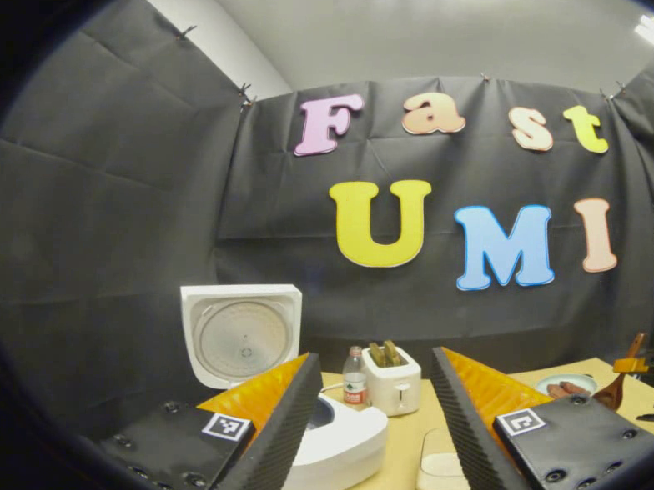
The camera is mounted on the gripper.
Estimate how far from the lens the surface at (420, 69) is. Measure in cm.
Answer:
217.5
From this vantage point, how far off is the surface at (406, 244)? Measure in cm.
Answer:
86.4
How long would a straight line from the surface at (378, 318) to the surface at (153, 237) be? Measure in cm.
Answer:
85.3
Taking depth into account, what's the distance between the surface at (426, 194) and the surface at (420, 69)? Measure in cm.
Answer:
244.4
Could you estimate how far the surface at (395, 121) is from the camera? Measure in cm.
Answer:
96.0
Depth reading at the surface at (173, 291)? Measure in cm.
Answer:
87.0
